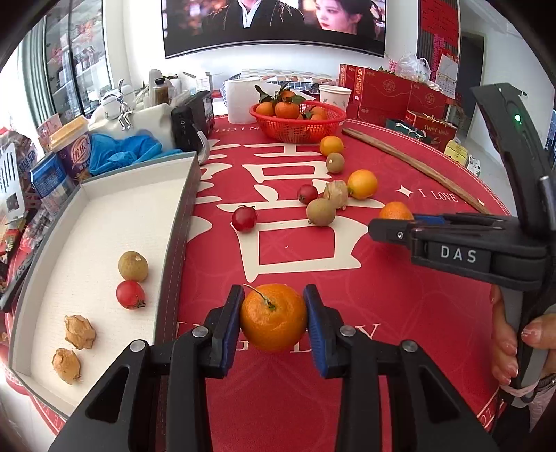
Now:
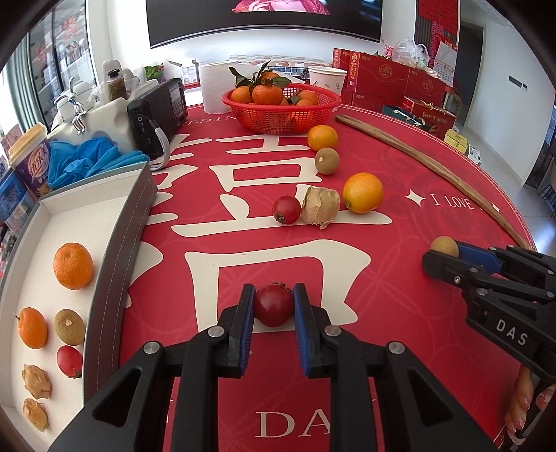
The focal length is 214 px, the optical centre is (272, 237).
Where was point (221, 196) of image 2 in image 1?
[255, 186]
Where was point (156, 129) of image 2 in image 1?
[199, 131]
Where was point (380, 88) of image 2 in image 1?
[384, 102]
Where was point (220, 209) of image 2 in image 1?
[255, 194]
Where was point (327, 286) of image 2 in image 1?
[338, 245]
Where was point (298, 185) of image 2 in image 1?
[313, 180]
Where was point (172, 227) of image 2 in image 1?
[217, 205]
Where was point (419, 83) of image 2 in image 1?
[421, 97]
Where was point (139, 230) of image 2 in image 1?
[191, 207]
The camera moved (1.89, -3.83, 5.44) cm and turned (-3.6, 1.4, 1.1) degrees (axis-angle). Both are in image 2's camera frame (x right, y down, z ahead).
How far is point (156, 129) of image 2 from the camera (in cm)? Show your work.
Same point in image 1: (199, 131)
Lens distortion: too large to triangulate
Depth by eye ≈ 19.1 cm
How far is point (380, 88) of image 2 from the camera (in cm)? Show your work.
Same point in image 1: (384, 102)
Lens distortion: too large to triangulate
Depth by eye ≈ 99.6 cm
